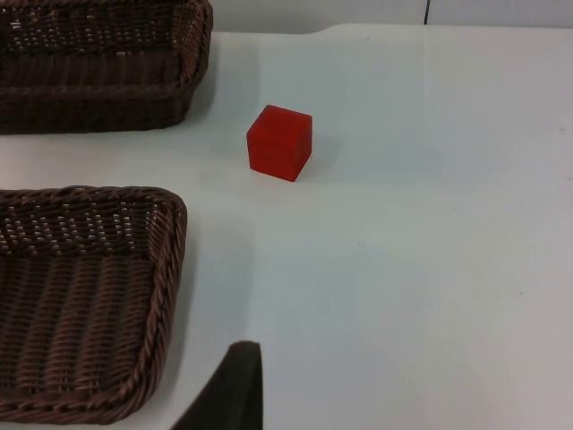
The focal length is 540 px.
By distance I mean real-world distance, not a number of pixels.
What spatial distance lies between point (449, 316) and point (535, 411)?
89 mm

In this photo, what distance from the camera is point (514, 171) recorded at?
53.7cm

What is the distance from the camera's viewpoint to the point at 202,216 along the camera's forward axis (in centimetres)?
51.6

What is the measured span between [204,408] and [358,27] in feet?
2.32

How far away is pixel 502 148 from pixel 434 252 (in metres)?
0.16

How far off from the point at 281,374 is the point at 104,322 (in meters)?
0.15

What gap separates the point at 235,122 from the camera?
605 millimetres

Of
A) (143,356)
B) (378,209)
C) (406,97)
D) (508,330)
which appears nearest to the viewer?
(143,356)

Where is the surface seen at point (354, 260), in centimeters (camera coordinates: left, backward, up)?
(-6.0, -47.5, -2.6)

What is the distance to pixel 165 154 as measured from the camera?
575mm

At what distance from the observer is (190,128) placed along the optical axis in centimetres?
60.1

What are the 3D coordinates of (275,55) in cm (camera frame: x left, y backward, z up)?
(1.3, -68.7, 22.0)

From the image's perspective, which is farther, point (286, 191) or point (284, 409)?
point (286, 191)

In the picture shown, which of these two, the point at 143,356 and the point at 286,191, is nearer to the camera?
the point at 143,356

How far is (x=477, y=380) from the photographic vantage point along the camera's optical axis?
0.40m

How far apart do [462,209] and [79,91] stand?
383 mm

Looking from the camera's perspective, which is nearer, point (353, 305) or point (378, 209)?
point (353, 305)

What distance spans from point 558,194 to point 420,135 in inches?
5.72

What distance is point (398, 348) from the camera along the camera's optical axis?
1.374 feet

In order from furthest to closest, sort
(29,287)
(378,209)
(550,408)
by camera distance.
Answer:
(378,209) > (29,287) > (550,408)

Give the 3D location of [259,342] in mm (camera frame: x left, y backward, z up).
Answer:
(21, -427, -88)

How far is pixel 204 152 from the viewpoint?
57.4 centimetres

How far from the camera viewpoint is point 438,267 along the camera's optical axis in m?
0.47
